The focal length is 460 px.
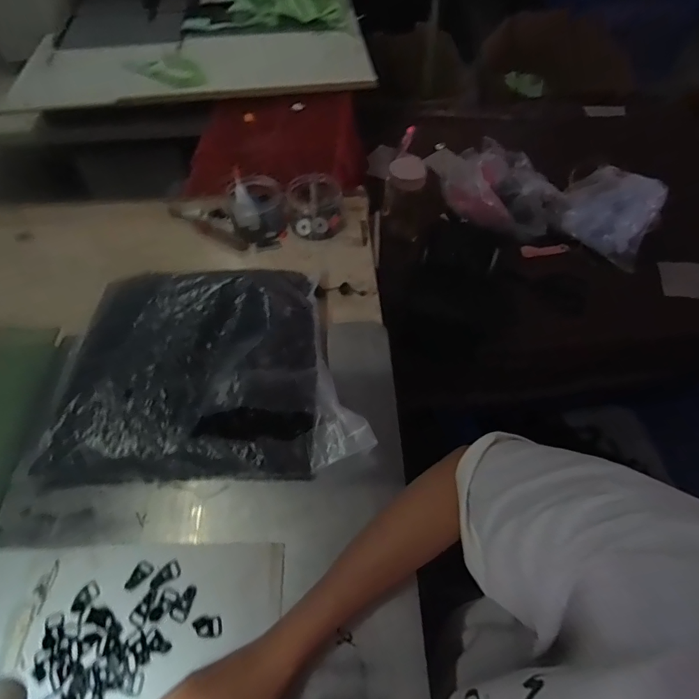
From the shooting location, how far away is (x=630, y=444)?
1208 millimetres

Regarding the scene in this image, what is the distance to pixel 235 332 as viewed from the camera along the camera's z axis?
525 mm

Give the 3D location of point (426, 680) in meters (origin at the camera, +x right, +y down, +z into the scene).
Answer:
(0.063, 0.272, 0.375)

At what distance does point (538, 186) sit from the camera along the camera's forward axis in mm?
920

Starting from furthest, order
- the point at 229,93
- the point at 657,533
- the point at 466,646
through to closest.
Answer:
1. the point at 229,93
2. the point at 466,646
3. the point at 657,533

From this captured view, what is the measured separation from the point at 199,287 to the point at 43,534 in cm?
29.9

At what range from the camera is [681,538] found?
0.641ft

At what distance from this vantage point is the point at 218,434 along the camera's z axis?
0.462 metres

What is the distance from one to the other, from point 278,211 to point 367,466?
1.337ft

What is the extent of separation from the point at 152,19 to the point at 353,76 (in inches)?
23.98

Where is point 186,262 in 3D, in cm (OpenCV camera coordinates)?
(-24.1, -12.9, 67.3)

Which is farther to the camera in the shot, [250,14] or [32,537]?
[250,14]

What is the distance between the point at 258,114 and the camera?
0.929 meters

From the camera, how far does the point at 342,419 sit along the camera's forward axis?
477mm

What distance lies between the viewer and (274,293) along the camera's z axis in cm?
55.5

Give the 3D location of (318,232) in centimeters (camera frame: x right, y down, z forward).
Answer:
(-4.6, -17.5, 68.3)

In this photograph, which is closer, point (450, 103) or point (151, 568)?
point (151, 568)

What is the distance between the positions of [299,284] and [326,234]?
5.02 inches

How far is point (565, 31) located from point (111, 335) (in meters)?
1.537

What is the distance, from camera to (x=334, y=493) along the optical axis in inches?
18.54

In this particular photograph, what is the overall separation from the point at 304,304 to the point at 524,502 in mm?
352

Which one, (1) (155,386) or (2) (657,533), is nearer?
(2) (657,533)

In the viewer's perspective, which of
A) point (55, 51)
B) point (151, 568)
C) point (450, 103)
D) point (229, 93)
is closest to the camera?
point (151, 568)
